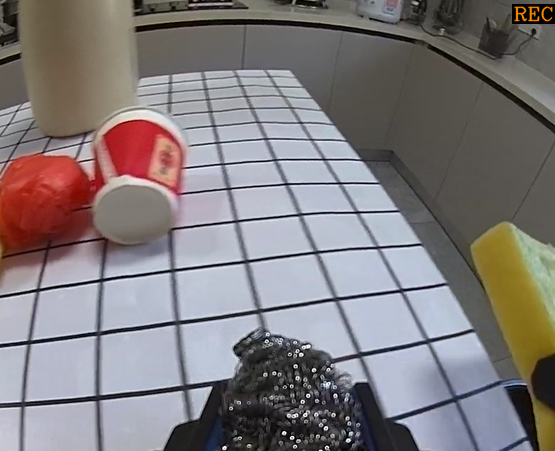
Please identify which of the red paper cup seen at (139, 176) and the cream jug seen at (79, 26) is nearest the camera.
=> the red paper cup
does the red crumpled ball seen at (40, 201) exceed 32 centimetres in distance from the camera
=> no
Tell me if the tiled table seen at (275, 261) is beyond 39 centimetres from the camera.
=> no
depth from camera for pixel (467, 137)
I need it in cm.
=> 140.6 centimetres
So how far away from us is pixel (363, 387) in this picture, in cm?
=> 9.7 centimetres
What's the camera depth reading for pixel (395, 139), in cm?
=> 195.5 centimetres
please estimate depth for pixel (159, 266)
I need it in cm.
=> 21.7 centimetres
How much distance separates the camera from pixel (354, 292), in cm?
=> 21.3 centimetres
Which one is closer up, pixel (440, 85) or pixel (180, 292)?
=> pixel (180, 292)
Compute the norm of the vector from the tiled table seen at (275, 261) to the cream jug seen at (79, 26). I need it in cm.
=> 29.1 centimetres
